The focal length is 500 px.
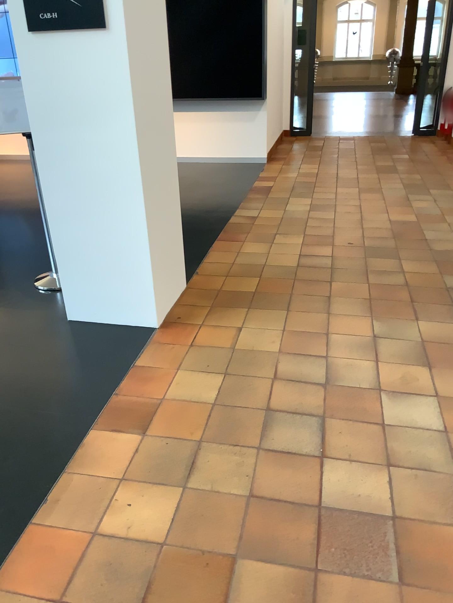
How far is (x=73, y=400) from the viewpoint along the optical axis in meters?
2.38

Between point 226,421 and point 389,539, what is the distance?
812mm

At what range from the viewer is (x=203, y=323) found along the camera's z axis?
3.03 meters

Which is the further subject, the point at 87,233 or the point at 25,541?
the point at 87,233

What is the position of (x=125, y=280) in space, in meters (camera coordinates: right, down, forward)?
(-0.58, -0.09, 2.91)

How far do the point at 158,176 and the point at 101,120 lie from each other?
0.45m

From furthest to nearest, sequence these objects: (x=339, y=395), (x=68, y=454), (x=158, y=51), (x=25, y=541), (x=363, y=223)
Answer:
(x=363, y=223)
(x=158, y=51)
(x=339, y=395)
(x=68, y=454)
(x=25, y=541)

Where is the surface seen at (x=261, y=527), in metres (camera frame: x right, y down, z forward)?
(0.12, 0.79, 1.71)

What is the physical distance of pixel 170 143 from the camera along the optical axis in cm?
295

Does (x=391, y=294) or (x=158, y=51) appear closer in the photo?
(x=158, y=51)

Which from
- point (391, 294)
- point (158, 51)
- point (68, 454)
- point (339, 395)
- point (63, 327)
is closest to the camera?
point (68, 454)

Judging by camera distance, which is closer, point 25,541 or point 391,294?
point 25,541

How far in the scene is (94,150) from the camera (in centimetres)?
261

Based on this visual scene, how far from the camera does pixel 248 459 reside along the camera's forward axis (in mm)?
1995

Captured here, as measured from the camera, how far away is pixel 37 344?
2869 millimetres

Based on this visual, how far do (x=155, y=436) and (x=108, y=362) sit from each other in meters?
0.66

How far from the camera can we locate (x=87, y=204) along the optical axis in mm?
2748

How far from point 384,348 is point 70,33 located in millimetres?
2227

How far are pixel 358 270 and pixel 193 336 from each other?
1.46 meters

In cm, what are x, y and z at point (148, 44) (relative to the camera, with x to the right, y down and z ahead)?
(-40, -131, 262)

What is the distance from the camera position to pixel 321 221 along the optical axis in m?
4.70

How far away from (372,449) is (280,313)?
4.03 ft

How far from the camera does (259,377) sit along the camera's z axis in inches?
98.6
